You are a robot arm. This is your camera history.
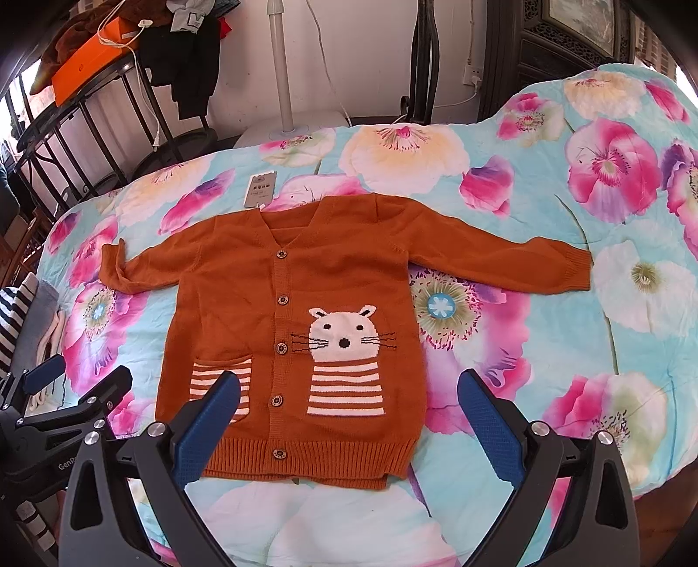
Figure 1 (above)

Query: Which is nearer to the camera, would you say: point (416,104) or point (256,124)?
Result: point (416,104)
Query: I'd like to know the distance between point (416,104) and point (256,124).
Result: 516 mm
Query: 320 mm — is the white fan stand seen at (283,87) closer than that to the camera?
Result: no
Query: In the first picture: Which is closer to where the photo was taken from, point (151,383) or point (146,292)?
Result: point (151,383)
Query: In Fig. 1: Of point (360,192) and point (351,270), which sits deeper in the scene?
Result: point (360,192)
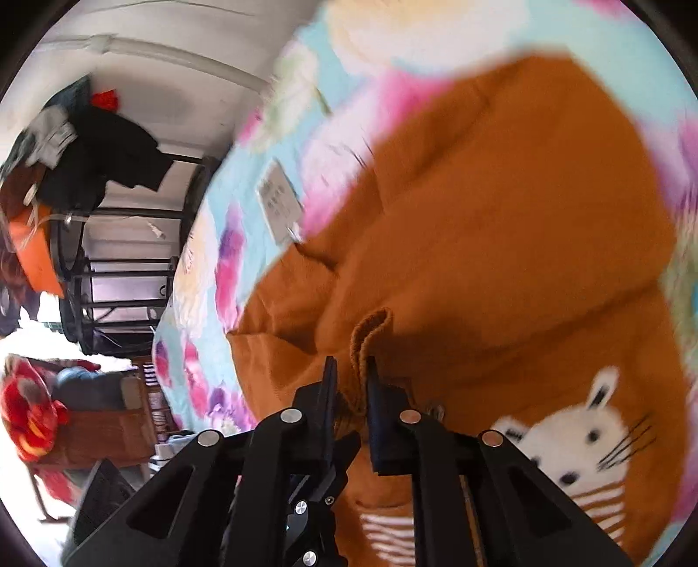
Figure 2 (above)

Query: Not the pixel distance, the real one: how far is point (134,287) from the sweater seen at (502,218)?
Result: 1415 mm
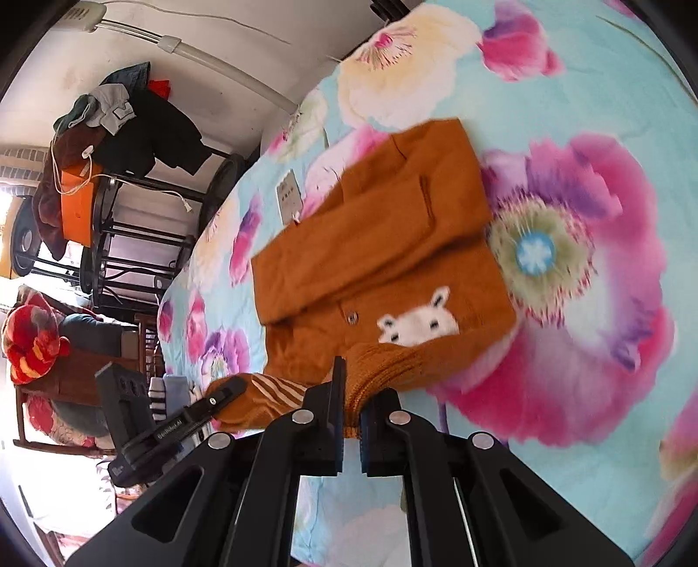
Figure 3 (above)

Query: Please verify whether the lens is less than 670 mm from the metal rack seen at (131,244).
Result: no
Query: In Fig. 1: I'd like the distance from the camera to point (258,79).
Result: 621 mm
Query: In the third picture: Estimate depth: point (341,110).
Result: 314 mm
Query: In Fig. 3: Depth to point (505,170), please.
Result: 183 mm
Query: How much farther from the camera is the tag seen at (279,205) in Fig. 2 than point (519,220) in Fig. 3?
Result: 65 mm
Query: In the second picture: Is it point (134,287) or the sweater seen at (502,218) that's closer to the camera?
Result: the sweater seen at (502,218)
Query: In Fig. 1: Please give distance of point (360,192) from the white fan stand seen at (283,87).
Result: 440 mm
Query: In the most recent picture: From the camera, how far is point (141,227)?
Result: 870 mm
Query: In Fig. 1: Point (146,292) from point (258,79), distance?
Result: 762 mm
